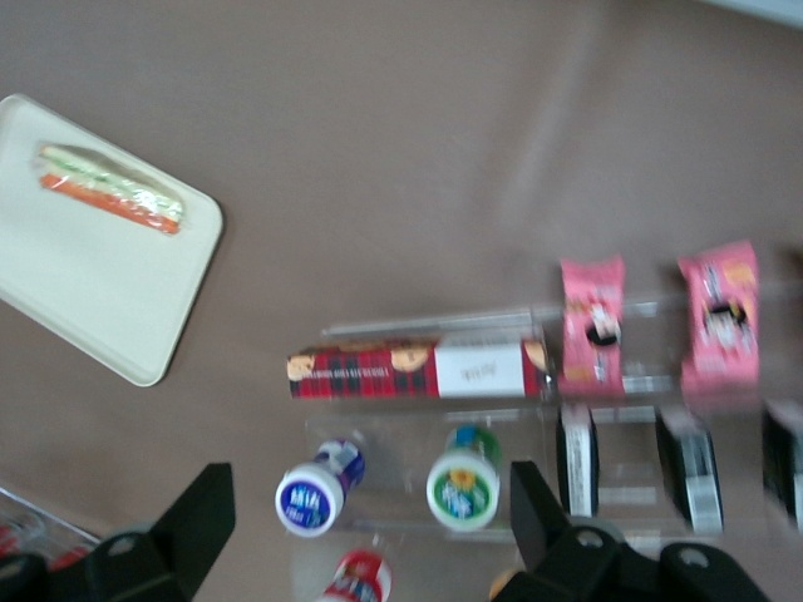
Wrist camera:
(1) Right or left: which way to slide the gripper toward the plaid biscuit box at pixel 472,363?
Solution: right
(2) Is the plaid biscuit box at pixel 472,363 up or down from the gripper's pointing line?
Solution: down
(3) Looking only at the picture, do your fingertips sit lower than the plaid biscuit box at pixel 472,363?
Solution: yes
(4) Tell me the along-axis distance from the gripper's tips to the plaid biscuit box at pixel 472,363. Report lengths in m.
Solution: 0.257
